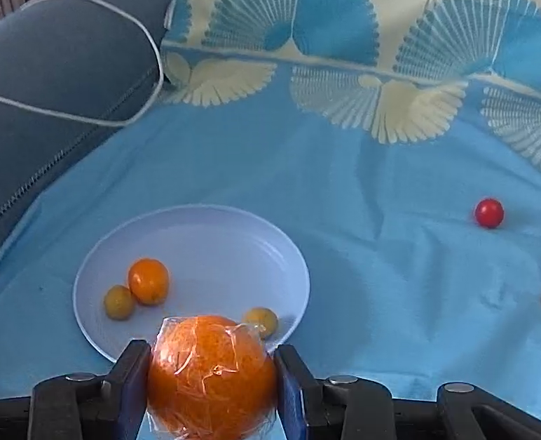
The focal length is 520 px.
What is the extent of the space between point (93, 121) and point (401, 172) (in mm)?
360

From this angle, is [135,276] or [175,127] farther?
[175,127]

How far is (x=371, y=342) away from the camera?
405 millimetres

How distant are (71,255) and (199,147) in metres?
0.214

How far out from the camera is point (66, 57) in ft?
1.806

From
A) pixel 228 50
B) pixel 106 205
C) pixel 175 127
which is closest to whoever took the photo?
pixel 106 205

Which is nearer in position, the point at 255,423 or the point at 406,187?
the point at 255,423

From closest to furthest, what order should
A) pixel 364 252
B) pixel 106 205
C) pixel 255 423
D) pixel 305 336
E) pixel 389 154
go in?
1. pixel 255 423
2. pixel 305 336
3. pixel 364 252
4. pixel 106 205
5. pixel 389 154

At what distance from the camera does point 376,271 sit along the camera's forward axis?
465 millimetres

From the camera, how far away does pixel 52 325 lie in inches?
16.05

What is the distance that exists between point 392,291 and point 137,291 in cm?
21.6

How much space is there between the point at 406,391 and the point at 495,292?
0.146 metres

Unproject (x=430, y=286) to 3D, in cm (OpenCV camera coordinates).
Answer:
(14.2, 5.8, 44.9)

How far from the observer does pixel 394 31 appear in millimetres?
692

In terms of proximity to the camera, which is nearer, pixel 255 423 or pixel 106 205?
pixel 255 423

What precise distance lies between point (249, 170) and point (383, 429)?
0.509m

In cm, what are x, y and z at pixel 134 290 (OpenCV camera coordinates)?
(-11.0, 5.7, 41.5)

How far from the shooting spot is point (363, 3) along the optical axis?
27.10 inches

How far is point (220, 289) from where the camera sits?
0.439m

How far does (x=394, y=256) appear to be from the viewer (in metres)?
0.480

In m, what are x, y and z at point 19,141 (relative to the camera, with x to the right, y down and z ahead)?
(-0.250, -0.081, 0.481)

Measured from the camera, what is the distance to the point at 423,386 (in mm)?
359

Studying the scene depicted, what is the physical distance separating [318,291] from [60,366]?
0.223 metres
